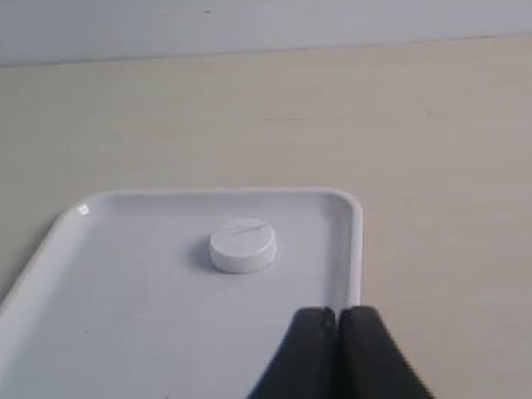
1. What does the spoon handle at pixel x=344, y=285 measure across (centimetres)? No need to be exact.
Not in the image
2. How much distance separates the camera from the cap at pixel x=242, y=244 (centimetres)? No need to be exact.
42 cm
